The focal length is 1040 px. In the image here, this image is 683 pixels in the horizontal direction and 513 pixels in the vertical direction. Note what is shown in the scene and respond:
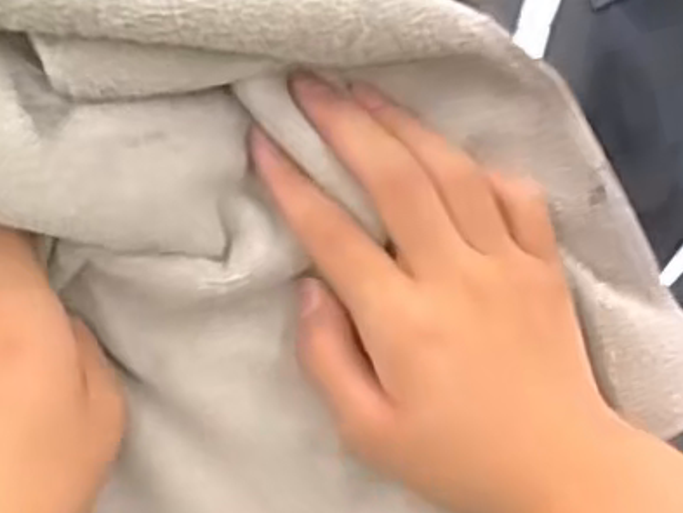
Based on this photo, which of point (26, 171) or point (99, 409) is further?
point (99, 409)

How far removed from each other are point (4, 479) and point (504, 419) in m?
0.164

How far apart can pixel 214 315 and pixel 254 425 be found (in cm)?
4.3

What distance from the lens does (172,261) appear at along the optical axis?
14.27 inches

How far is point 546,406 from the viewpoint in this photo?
1.166 feet

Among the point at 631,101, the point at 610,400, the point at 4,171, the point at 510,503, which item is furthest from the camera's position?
the point at 631,101

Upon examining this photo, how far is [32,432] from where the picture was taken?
0.334 m

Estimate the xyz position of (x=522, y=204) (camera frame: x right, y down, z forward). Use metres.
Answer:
(0.065, -0.019, 0.374)

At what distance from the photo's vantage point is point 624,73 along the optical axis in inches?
69.97

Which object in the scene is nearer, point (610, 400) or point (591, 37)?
point (610, 400)

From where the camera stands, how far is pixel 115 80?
1.117 feet

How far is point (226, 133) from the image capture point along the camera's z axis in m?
0.368

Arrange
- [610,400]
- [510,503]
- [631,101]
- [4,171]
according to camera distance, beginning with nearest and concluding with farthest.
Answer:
[4,171] < [510,503] < [610,400] < [631,101]

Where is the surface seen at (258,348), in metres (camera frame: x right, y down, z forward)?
(-0.031, 0.034, 0.383)

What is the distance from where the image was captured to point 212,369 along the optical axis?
383 mm

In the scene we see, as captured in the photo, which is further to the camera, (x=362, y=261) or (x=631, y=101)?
(x=631, y=101)

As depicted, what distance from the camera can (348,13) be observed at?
33.9 centimetres

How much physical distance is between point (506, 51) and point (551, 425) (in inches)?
5.15

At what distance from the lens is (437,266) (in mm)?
353

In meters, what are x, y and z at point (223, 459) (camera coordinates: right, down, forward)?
(-0.044, 0.076, 0.385)

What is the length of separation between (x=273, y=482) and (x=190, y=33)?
166 millimetres

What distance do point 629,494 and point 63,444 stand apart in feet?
0.634

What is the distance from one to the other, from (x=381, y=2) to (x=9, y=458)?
7.47 inches
